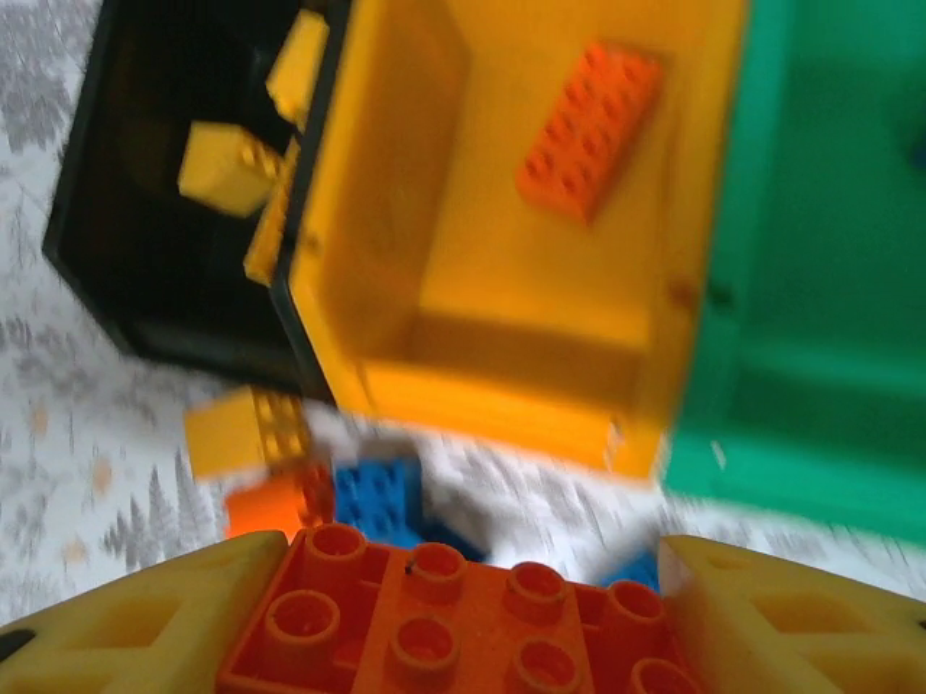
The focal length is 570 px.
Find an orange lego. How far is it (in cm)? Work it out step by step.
Location: (605, 101)
Endpoints: (548, 207), (632, 52)
Span in the image = √((632 - 548)² + (207 - 52)²) = 176 px
Real span ≈ 6.6 cm
Depth = focal length · real span / span in the image = 570 · 6.6 / 176 = 21.4 cm
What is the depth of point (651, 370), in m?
0.15
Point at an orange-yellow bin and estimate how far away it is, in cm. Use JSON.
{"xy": [465, 310], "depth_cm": 24.3}
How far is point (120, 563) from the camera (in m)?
0.29
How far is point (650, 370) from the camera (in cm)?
15.3
